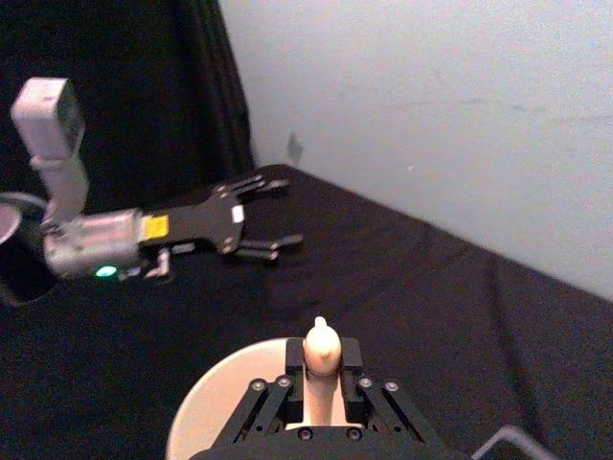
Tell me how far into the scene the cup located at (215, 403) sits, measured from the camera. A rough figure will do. 0.28 meters or so.
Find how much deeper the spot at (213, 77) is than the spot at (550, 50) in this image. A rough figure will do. It's 0.55 meters farther away.
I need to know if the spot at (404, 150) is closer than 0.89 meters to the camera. Yes.
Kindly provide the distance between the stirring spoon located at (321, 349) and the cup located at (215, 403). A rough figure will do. Straight line: 0.17 meters.
